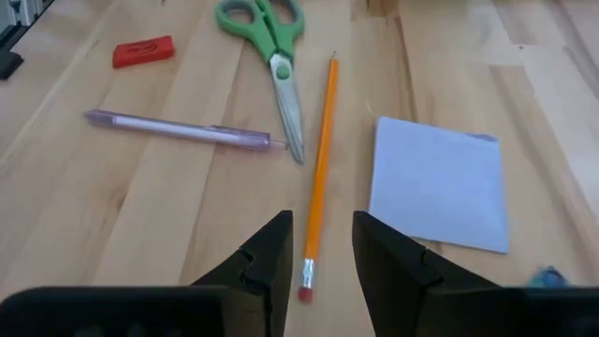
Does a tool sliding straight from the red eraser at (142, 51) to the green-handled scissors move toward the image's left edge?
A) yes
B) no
B) no
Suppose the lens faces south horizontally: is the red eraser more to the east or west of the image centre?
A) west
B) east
B) east
